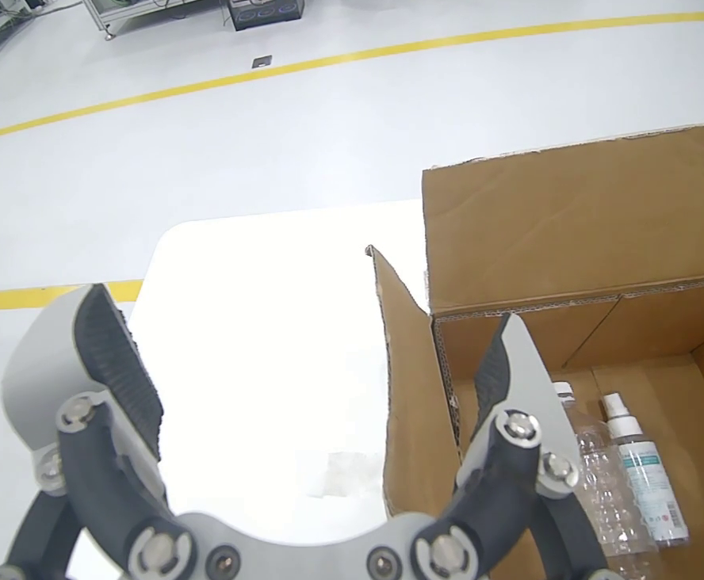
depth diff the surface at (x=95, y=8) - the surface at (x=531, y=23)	1.7 feet
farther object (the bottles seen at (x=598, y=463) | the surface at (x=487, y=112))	the surface at (x=487, y=112)
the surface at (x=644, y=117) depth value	5.2 feet
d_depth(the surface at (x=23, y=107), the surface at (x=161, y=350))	6.1 feet
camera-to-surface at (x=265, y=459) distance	1.4 feet
